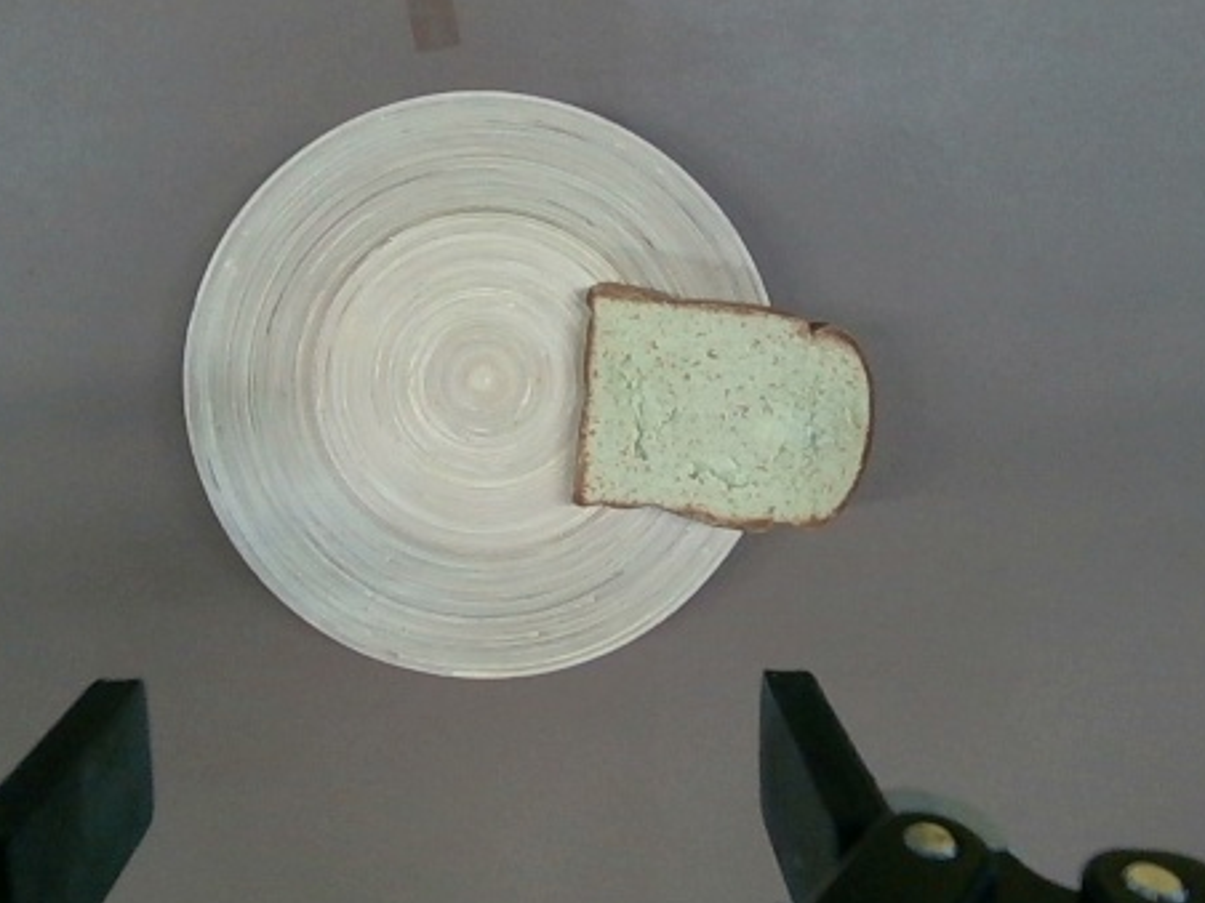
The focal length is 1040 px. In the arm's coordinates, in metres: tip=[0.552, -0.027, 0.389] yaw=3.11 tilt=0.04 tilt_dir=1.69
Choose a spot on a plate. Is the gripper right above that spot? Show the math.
Plate: at (390, 318)
Going straight down, the gripper lands at: (501, 328)
Gap right in the picture ~ -0.058 m
Gap up in the picture ~ 0.007 m
Picture right, in the arm's axes = (cos(yaw), sin(yaw)) = (cos(3.11), sin(3.11)) = (-1.000, 0.032)
Picture up, in the arm's axes = (-sin(yaw), cos(yaw)) = (-0.032, -1.000)
Move = gap right * picture right + gap up * picture up = -0.058 * (-1.000, 0.032) + 0.007 * (-0.032, -1.000) = (0.058, -0.009) m
New position = tip + move = (0.552, -0.027) + (0.058, -0.009) = (0.610, -0.036) m
Distance to move = sqrt(0.058**2 + (-0.009)**2) = 0.059 m
Lined up (within 0.02 m)? 0.059 >= 0.02, so no
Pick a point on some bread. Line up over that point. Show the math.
Bread: at (726, 411)
Going straight down, the gripper lands at: (501, 328)
Gap right in the picture ~ 0.110 m
Gap up in the picture ~ -0.037 m
Picture right, in the arm's axes = (cos(yaw), sin(yaw)) = (cos(3.11), sin(3.11)) = (-1.000, 0.032)
Picture up, in the arm's axes = (-sin(yaw), cos(yaw)) = (-0.032, -1.000)
Move = gap right * picture right + gap up * picture up = 0.110 * (-1.000, 0.032) + (-0.037) * (-0.032, -1.000) = (-0.109, 0.041) m
New position = tip + move = (0.552, -0.027) + (-0.109, 0.041) = (0.443, 0.014) m
Distance to move = sqrt((-0.109)**2 + 0.041**2) = 0.116 m
Lined up to begin with (within 0.02 m)? 0.116 >= 0.02, so no
